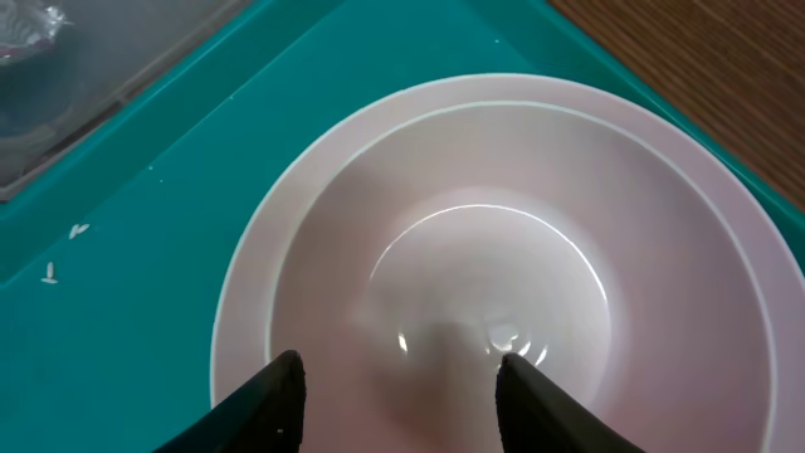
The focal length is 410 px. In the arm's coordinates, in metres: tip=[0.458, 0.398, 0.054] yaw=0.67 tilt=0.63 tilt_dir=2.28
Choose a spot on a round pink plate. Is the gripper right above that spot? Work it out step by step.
Round pink plate: pixel (242, 316)
Spot straight below the gripper: (402, 351)
Error right in the image ≈ -0.052 m
Error up in the image ≈ 0.012 m
Image right, in the arm's axes = (cos(yaw), sin(yaw)) = (cos(0.67), sin(0.67)) = (0.784, 0.621)
Image up, in the arm's axes = (-sin(yaw), cos(yaw)) = (-0.621, 0.784)
Move = error right · image right + error up · image up = -0.052 · (0.784, 0.621) + 0.012 · (-0.621, 0.784) = (-0.048, -0.023) m
Goal = tip + move = (0.458, 0.398) + (-0.048, -0.023) = (0.410, 0.375) m
Distance to move = √((-0.048)² + (-0.023)²) = 0.053 m
Lined up (within 0.02 m)? 0.053 ≥ 0.02, so no
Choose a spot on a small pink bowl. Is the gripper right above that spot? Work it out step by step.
Small pink bowl: pixel (491, 302)
Spot straight below the gripper: (402, 351)
Error right in the image ≈ 0.032 m
Error up in the image ≈ 0.018 m
Image right, in the arm's axes = (cos(yaw), sin(yaw)) = (cos(0.67), sin(0.67)) = (0.784, 0.621)
Image up, in the arm's axes = (-sin(yaw), cos(yaw)) = (-0.621, 0.784)
Move = error right · image right + error up · image up = 0.032 · (0.784, 0.621) + 0.018 · (-0.621, 0.784) = (0.014, 0.034) m
Goal = tip + move = (0.458, 0.398) + (0.014, 0.034) = (0.472, 0.432) m
Distance to move = √(0.014² + 0.034²) = 0.037 m
Lined up (within 0.02 m)? 0.037 ≥ 0.02, so no
